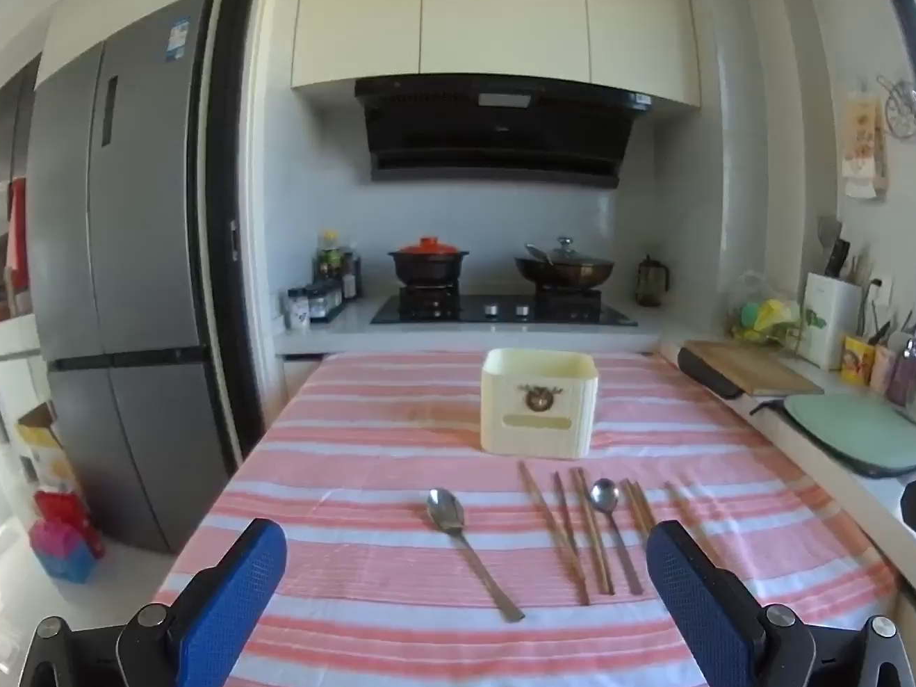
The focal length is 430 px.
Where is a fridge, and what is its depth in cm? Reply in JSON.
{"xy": [115, 261], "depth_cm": 86.1}
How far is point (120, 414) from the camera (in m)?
1.040
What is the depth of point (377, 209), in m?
1.438
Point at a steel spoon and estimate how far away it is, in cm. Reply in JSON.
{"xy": [443, 506], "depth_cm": 47.3}
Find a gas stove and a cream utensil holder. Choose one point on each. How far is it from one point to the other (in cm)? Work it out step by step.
Gas stove: at (416, 305), depth ≈ 124.2 cm
Cream utensil holder: at (536, 396), depth ≈ 57.1 cm
Offset across the image ≈ 36.3 cm
Depth offset = 124.2 − 57.1 = 67.1 cm
Straight-line distance = √(offset across the image² + depth offset²) = √(36.3² + 67.1²) = 76.3 cm
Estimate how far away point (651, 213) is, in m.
1.449
